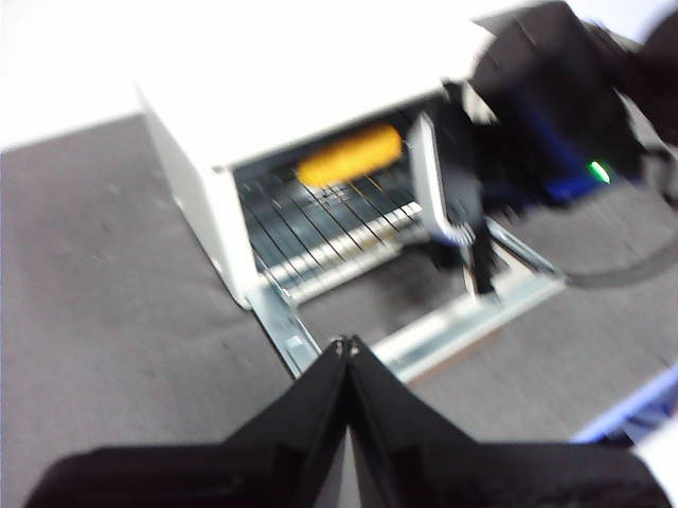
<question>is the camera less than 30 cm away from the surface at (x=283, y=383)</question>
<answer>No</answer>
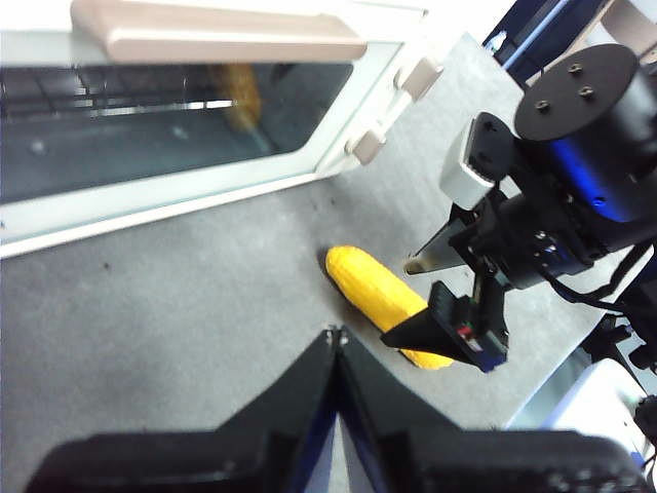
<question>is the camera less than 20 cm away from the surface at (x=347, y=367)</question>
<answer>Yes</answer>
